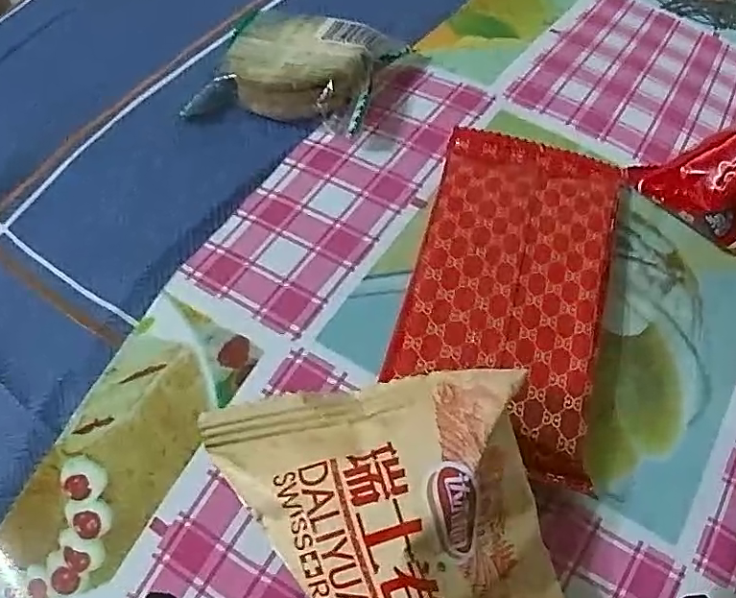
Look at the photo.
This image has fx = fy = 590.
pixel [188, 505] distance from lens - 14.0 centimeters.
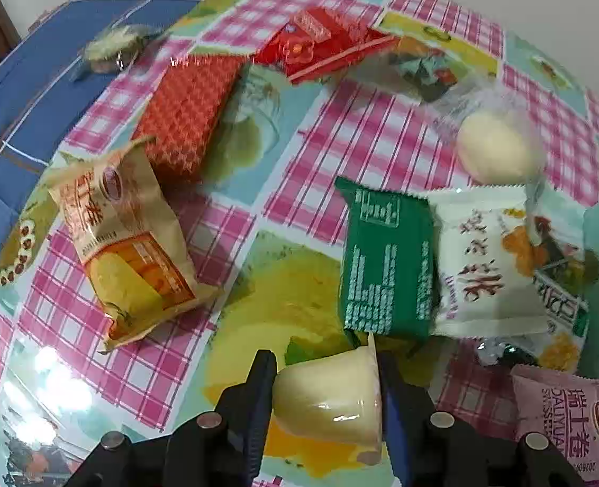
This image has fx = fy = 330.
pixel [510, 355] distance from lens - 13.1 centimeters.
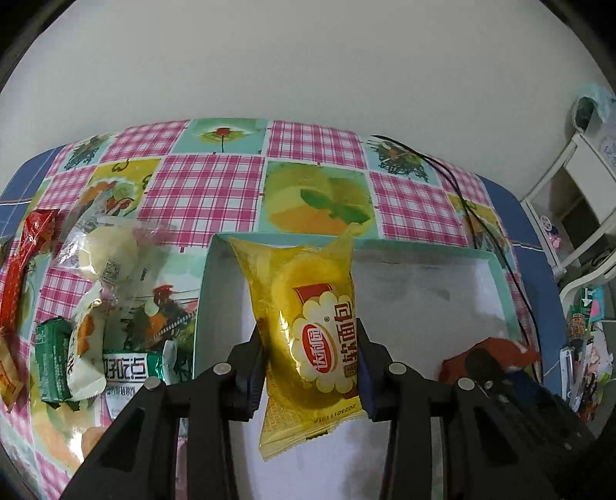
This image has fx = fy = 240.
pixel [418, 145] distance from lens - 32.3 centimeters.
